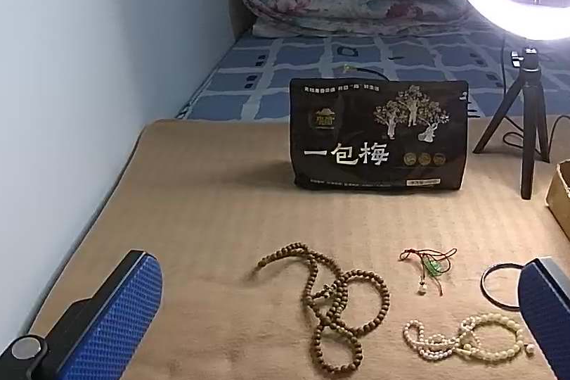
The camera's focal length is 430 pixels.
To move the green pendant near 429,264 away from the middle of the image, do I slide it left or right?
right
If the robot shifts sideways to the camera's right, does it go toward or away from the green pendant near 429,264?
toward
